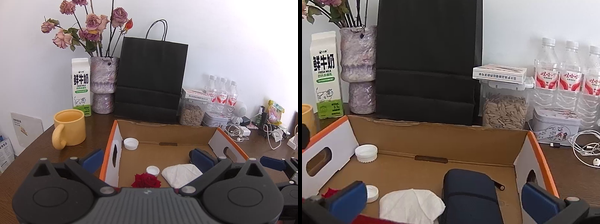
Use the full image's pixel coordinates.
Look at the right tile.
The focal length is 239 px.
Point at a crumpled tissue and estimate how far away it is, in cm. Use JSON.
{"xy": [412, 206], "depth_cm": 26.9}
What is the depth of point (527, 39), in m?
0.55
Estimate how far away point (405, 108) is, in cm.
58.1
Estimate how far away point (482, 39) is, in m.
0.58
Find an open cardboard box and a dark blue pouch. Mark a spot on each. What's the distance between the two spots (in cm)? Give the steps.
Open cardboard box: at (441, 140), depth ≈ 39.9 cm
Dark blue pouch: at (470, 199), depth ≈ 26.2 cm
Offset in the image plane ≈ 7.0 cm
Depth offset = 39.9 − 26.2 = 13.7 cm
Total distance = √(offset in the image plane² + depth offset²) = √(7.0² + 13.7²) = 15.4 cm
